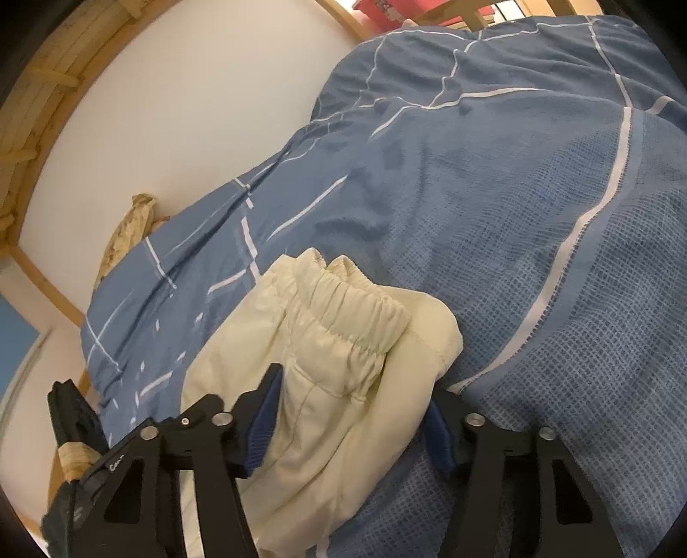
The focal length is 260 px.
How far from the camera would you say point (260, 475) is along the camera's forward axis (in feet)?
0.297

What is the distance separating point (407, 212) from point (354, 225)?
0.177ft

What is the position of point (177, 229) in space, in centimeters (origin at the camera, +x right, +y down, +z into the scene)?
(-47.7, -18.5, 62.0)

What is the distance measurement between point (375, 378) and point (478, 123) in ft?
0.722

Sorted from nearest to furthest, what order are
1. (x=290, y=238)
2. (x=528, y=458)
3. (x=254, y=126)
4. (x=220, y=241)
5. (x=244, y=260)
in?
(x=528, y=458) → (x=290, y=238) → (x=244, y=260) → (x=220, y=241) → (x=254, y=126)

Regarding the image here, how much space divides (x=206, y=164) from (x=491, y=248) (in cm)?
101.4

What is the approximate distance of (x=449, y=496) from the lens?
0.205 feet

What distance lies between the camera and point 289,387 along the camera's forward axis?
0.335ft

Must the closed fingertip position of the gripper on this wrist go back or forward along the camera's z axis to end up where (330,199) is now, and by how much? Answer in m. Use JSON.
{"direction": "forward", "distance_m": 0.150}

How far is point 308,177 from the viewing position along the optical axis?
35.3 centimetres

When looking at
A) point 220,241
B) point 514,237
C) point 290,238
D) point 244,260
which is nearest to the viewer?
point 514,237

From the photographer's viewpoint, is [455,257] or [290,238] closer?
[455,257]

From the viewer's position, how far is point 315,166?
1.200ft

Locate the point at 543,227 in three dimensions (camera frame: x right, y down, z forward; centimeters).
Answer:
(8.7, -3.0, 9.1)

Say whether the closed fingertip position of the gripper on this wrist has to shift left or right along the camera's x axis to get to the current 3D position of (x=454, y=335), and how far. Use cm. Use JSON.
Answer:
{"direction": "right", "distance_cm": 3.8}

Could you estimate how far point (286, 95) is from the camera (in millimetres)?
760

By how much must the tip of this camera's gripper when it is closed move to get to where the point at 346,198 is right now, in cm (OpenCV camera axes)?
(-0.2, -13.4, 12.5)

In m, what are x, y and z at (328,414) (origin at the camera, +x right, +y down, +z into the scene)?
(-0.007, 0.046, 0.095)

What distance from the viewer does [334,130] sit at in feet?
1.488

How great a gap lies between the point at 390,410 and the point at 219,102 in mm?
1085

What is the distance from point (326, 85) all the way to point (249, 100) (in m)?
0.297

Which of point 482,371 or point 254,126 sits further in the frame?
point 254,126

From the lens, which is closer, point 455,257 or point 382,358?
point 382,358

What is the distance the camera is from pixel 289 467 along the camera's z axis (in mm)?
90

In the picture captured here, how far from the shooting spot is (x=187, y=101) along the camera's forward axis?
2.142 feet

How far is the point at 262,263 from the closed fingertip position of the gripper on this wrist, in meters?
0.200

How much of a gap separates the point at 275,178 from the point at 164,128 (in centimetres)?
73.5
